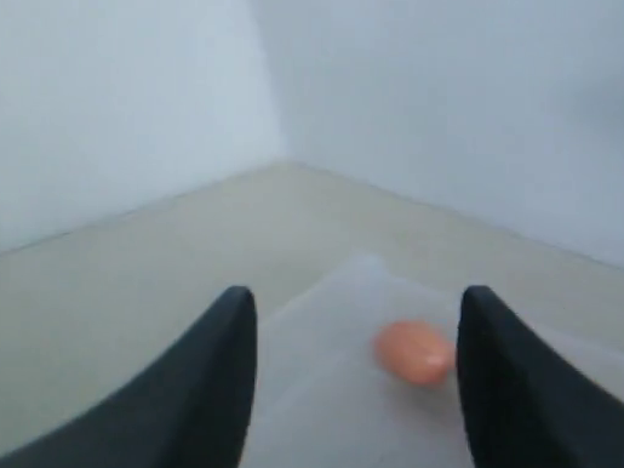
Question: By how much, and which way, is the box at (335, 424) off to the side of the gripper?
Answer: Left by 1.9 cm

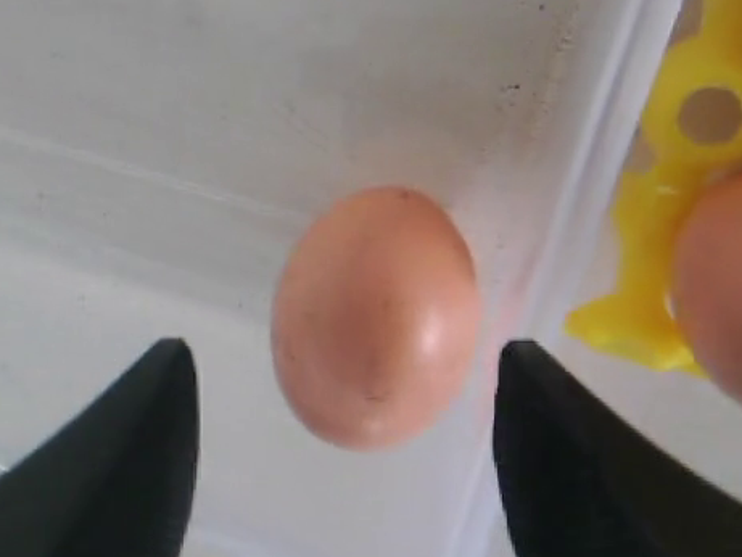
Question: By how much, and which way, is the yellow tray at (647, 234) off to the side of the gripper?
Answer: Right by 5.0 cm

